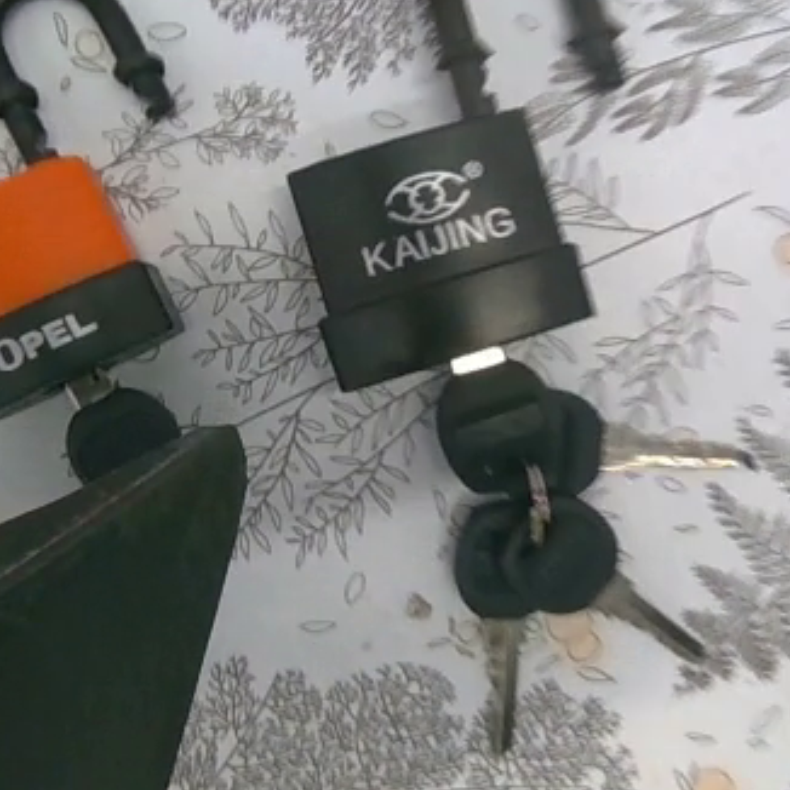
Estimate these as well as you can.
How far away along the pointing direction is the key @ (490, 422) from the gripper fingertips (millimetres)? 36 millimetres from the fingertips.
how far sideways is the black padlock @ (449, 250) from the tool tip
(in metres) Around 0.015 metres to the left.
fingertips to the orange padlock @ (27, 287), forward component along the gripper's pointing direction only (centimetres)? 4.4 centimetres along the approach axis.
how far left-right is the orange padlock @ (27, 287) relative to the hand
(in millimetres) 97 millimetres to the left, more or less.
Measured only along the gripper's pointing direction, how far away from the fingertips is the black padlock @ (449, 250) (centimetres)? That'd be 5.7 centimetres.
